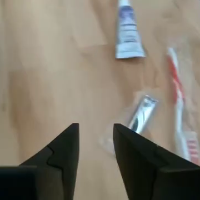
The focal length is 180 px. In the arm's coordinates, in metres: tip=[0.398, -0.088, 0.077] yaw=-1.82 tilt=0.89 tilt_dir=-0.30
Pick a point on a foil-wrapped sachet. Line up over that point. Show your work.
Foil-wrapped sachet: pixel (141, 112)
Going straight down, the gripper lands at: (87, 161)
Error right in the picture ≈ 0.063 m
Error up in the picture ≈ 0.054 m
Picture right, in the arm's axes = (cos(yaw), sin(yaw)) = (cos(-1.82), sin(-1.82)) = (-0.247, -0.969)
Picture up, in the arm's axes = (-sin(yaw), cos(yaw)) = (0.969, -0.247)
Move = error right × picture right + error up × picture up = 0.063 × (-0.247, -0.969) + 0.054 × (0.969, -0.247) = (0.037, -0.074) m
Target = tip + move = (0.398, -0.088) + (0.037, -0.074) = (0.435, -0.162) m
Distance to move = √(0.037² + (-0.074)²) = 0.083 m
Lined up before moving (within 0.02 m)? 0.083 ≥ 0.02, so no
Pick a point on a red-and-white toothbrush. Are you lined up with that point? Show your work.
Red-and-white toothbrush: pixel (182, 133)
Going straight down, the gripper lands at: (87, 161)
Error right in the picture ≈ 0.104 m
Error up in the picture ≈ 0.030 m
Picture right, in the arm's axes = (cos(yaw), sin(yaw)) = (cos(-1.82), sin(-1.82)) = (-0.247, -0.969)
Picture up, in the arm's axes = (-sin(yaw), cos(yaw)) = (0.969, -0.247)
Move = error right × picture right + error up × picture up = 0.104 × (-0.247, -0.969) + 0.030 × (0.969, -0.247) = (0.003, -0.108) m
Target = tip + move = (0.398, -0.088) + (0.003, -0.108) = (0.401, -0.196) m
Distance to move = √(0.003² + (-0.108)²) = 0.108 m
Lined up (within 0.02 m)? 0.108 ≥ 0.02, so no
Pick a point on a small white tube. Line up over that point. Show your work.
Small white tube: pixel (127, 38)
Going straight down, the gripper lands at: (87, 161)
Error right in the picture ≈ 0.054 m
Error up in the picture ≈ 0.153 m
Picture right, in the arm's axes = (cos(yaw), sin(yaw)) = (cos(-1.82), sin(-1.82)) = (-0.247, -0.969)
Picture up, in the arm's axes = (-sin(yaw), cos(yaw)) = (0.969, -0.247)
Move = error right × picture right + error up × picture up = 0.054 × (-0.247, -0.969) + 0.153 × (0.969, -0.247) = (0.135, -0.090) m
Target = tip + move = (0.398, -0.088) + (0.135, -0.090) = (0.533, -0.178) m
Distance to move = √(0.135² + (-0.090)²) = 0.162 m
Lined up before moving (within 0.02 m)? 0.162 ≥ 0.02, so no
